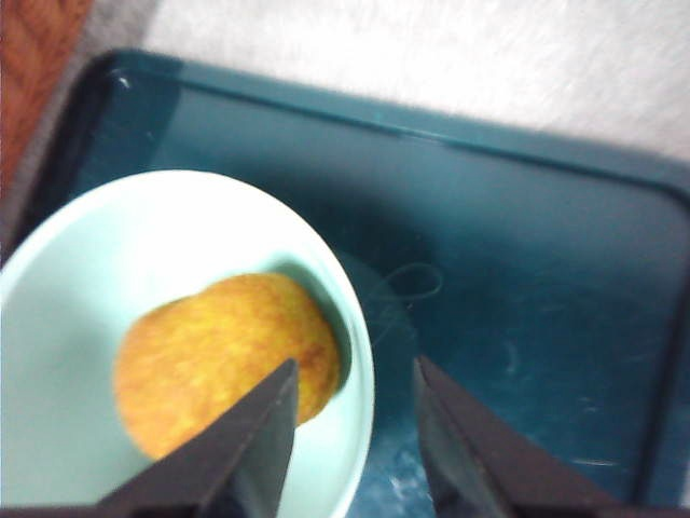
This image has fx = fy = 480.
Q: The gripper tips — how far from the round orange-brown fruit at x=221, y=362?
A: About 4.0 cm.
